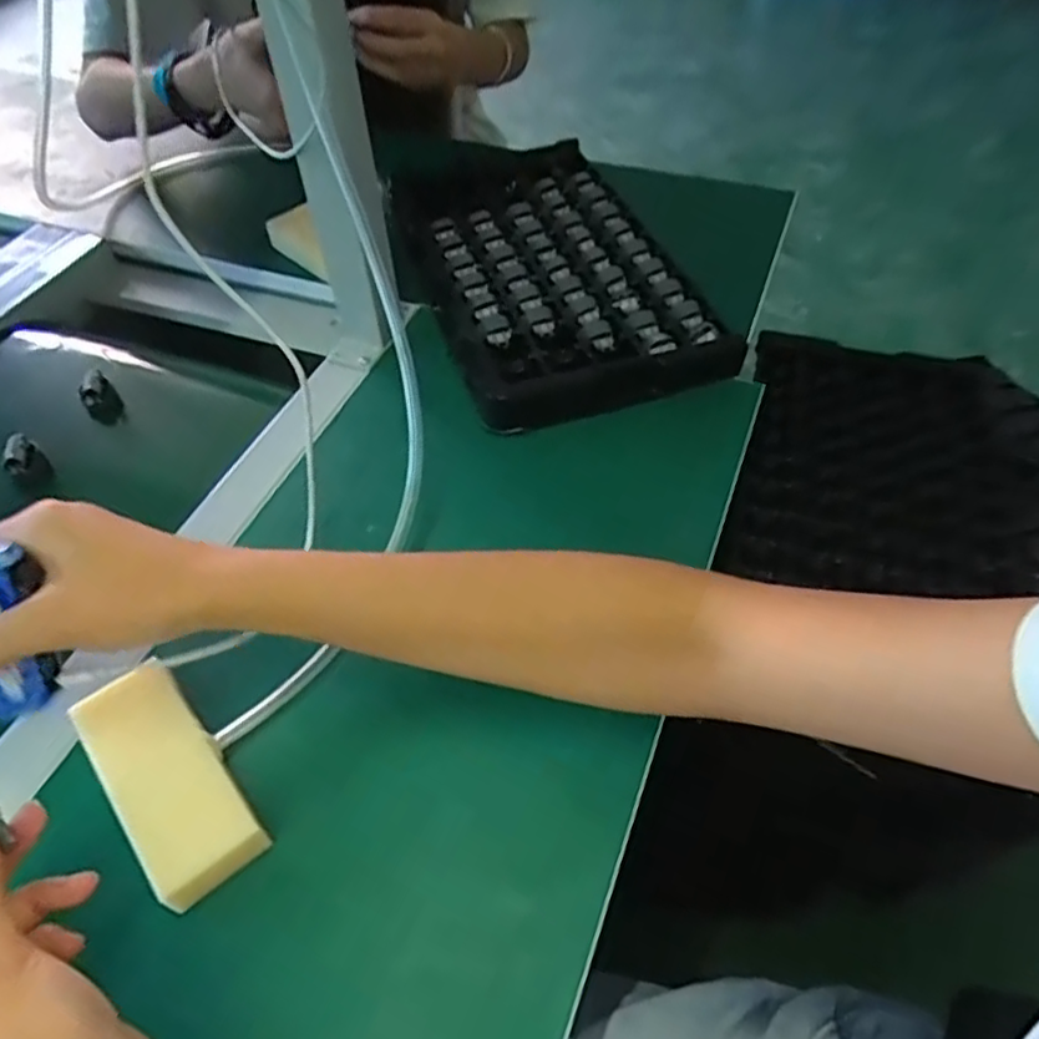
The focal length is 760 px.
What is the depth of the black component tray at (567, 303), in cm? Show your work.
Edge pixels: (478, 411), (744, 337)
Real span ≈ 23.7 cm
Span in the image = √((744 − 478)² + (411 − 337)²) = 276 px
Depth = focal length × real span ÷ span in the image = 760 × 23.7 ÷ 276 = 65.3 cm
